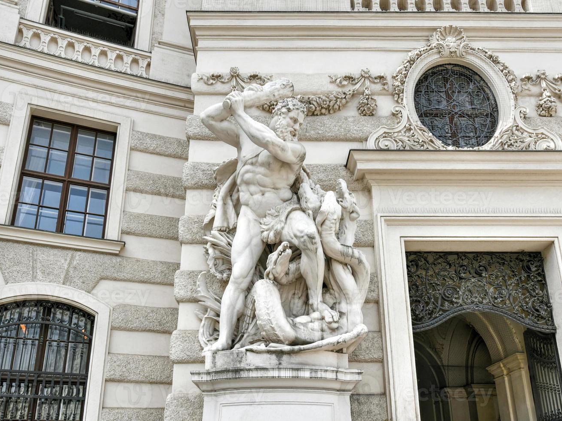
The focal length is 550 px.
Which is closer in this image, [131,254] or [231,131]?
[231,131]

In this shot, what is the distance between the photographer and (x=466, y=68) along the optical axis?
8.63 metres

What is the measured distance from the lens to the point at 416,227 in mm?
7425

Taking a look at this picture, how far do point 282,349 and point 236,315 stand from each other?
2.62ft

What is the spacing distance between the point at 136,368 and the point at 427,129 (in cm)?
545

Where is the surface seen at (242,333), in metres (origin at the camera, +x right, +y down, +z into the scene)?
(-0.43, 1.39, 6.15)

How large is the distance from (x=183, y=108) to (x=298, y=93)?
2379 millimetres

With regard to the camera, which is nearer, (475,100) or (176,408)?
(176,408)

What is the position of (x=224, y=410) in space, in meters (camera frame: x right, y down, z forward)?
(-0.57, 2.04, 5.57)

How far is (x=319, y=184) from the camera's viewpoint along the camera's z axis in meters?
7.68

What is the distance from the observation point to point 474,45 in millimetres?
8651

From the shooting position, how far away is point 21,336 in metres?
7.62

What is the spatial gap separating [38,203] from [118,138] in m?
1.63

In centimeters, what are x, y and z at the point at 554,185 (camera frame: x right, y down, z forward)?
(380, -34, 763)

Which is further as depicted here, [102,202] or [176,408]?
[102,202]

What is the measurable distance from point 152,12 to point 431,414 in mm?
11306

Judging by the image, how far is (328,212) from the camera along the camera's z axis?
6.12m

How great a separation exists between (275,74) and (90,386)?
5272 mm

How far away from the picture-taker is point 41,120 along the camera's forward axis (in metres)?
8.97

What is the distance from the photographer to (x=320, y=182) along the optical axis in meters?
7.66

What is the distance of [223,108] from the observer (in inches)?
255
